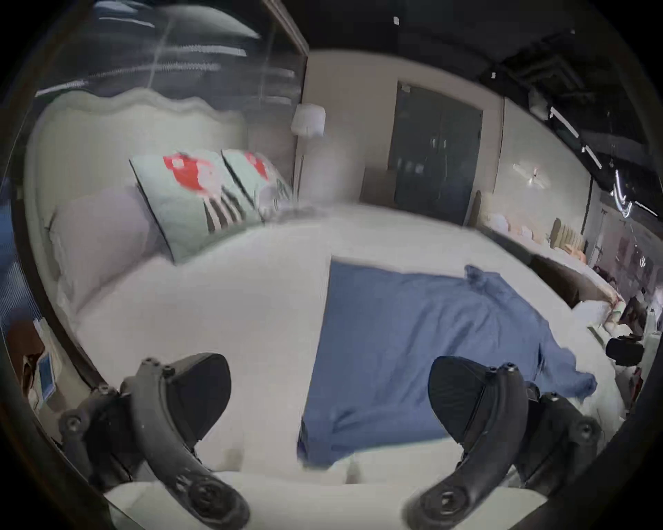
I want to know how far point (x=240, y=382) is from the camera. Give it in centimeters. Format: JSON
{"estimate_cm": 20.9}
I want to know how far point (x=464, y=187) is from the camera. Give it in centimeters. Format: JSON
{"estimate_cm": 249.6}
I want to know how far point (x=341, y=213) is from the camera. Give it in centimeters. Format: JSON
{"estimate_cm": 107.0}
